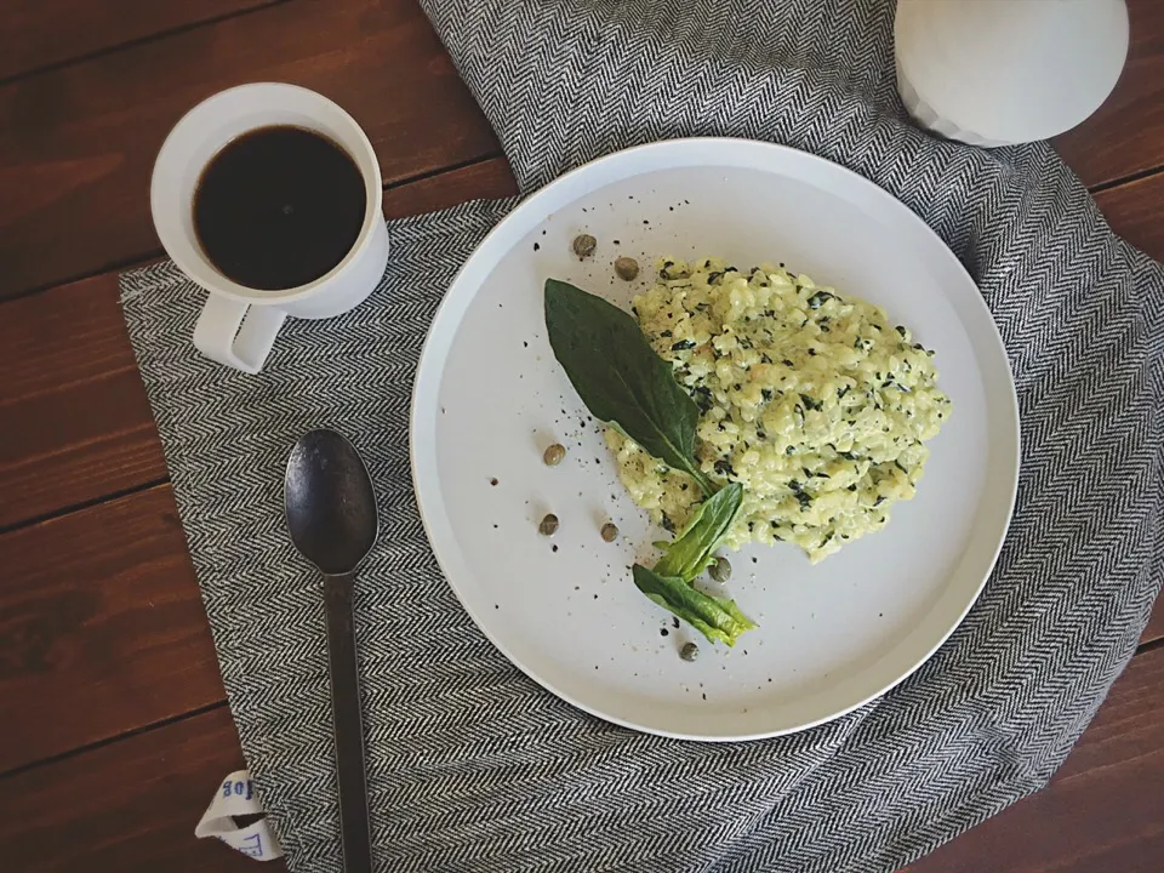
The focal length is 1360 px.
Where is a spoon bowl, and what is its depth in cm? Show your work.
Position in the image: (330, 502)
Opposite edges: (318, 431), (342, 575)
Span in pixels = sqrt((342 - 318)^2 + (575 - 431)^2) = 146 px
True span ≈ 5.7 cm
Distance = focal length * true span / span in pixels = 1360 * 5.7 / 146 = 53.1 cm
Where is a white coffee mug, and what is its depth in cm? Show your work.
Position in the image: (229, 301)
Opposite edges: (251, 85), (261, 369)
Span in pixels = sqrt((261 - 251)^2 + (369 - 85)^2) = 284 px
True span ≈ 10.4 cm
Distance = focal length * true span / span in pixels = 1360 * 10.4 / 284 = 49.8 cm
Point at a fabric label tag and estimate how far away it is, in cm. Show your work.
Position in the image: (239, 805)
Opposite edges: (218, 786), (264, 860)
Span in pixels = sqrt((264 - 218)^2 + (860 - 786)^2) = 87 px
True span ≈ 3.4 cm
Distance = focal length * true span / span in pixels = 1360 * 3.4 / 87 = 53.1 cm
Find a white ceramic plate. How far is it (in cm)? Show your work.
Position in the image: (771, 586)
Opposite edges: (500, 227), (902, 678)
Span in pixels = sqrt((902 - 500)^2 + (678 - 227)^2) = 604 px
True span ≈ 23.8 cm
Distance = focal length * true span / span in pixels = 1360 * 23.8 / 604 = 53.6 cm
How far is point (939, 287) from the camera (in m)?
0.545
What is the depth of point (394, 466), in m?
0.544
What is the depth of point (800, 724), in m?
0.523
